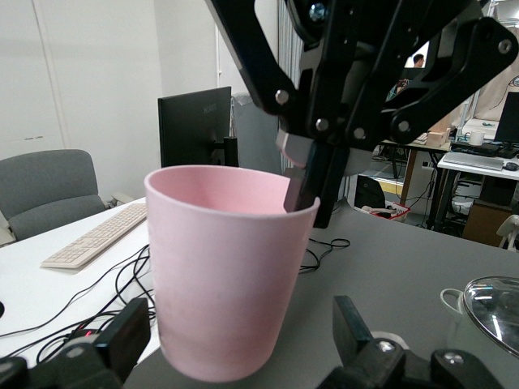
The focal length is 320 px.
| finger alignment to the cup @ [228, 292] | left 6 millimeters, then up 17 millimeters |
| camera-to-cup @ [228, 292] distance | 151 millimeters |
